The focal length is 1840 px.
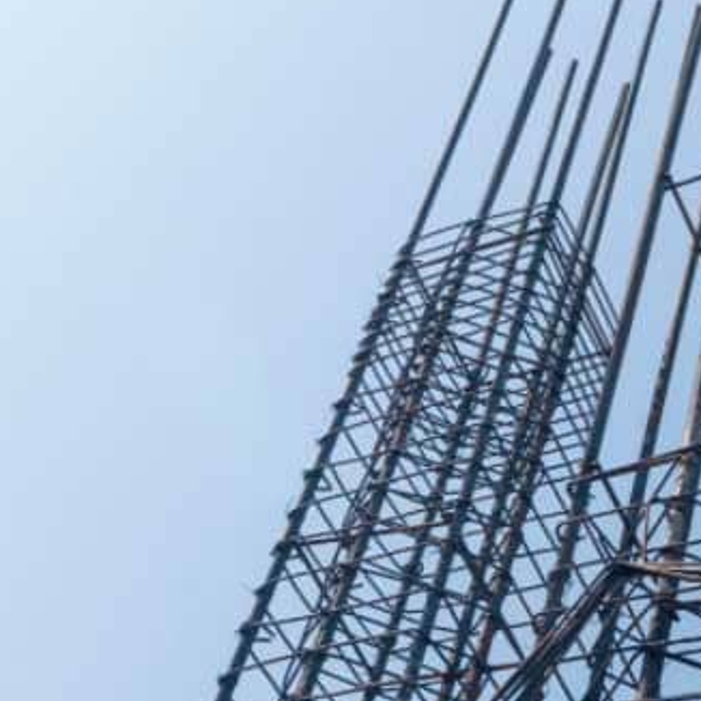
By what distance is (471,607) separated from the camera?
50.2ft

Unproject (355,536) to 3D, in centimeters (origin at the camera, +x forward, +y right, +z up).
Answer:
(1577, 4, -159)

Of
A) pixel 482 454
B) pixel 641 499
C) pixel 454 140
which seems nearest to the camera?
pixel 641 499

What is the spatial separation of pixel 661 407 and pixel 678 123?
7.83 feet

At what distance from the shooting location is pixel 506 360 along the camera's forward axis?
1695 cm

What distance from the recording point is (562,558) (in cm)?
1108

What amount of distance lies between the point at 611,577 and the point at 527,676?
0.75 meters

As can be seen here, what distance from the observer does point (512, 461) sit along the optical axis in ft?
53.2

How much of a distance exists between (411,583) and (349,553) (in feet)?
2.11

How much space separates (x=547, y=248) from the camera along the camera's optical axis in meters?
18.1

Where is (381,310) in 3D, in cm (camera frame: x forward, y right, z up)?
(1812, 31, 39)

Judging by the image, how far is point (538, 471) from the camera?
54.1ft

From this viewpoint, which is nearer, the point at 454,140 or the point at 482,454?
the point at 482,454

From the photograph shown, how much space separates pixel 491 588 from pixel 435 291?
155 inches

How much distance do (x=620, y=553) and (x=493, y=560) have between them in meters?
5.16

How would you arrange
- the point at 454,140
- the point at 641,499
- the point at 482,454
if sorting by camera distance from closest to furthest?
the point at 641,499 → the point at 482,454 → the point at 454,140

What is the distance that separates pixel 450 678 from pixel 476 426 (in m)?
2.89

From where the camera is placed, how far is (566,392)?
17579 mm

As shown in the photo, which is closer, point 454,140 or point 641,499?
point 641,499

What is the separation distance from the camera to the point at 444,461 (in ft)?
53.7

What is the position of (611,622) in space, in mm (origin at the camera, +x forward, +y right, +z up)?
(10385, 1489, -1549)

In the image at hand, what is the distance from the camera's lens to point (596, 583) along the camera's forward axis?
952 cm
